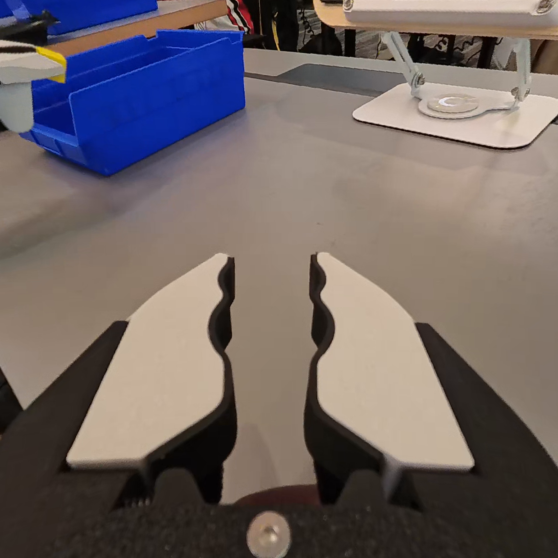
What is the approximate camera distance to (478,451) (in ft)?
0.210

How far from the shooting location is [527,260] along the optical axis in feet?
0.908

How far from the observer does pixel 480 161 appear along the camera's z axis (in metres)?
0.391

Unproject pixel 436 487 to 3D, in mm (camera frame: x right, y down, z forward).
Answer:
(25, 34, 59)

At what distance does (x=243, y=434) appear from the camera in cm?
20.2

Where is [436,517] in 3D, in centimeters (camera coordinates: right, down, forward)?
(2.4, 3.6, 5.5)

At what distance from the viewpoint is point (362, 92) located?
591 millimetres

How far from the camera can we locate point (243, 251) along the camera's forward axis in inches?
12.71

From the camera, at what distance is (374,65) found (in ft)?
2.277

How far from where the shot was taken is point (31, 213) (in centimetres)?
41.8

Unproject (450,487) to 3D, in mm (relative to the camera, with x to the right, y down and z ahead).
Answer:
(28, 34, 59)

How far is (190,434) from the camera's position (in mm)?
66
